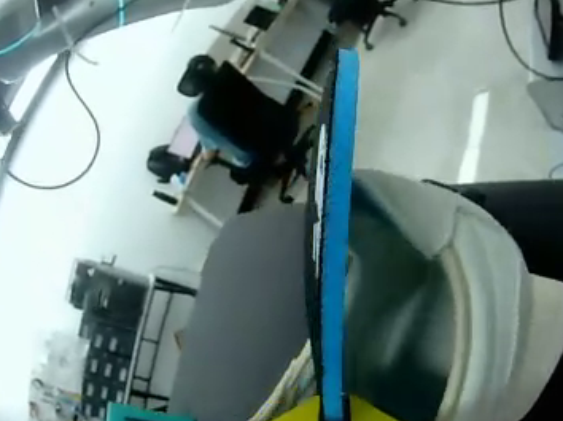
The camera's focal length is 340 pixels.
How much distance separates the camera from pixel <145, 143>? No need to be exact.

about 2.8 m

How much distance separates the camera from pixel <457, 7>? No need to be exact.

about 1.7 m

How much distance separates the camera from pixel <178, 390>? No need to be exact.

about 0.6 m

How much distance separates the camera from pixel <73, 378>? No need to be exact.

about 2.1 m

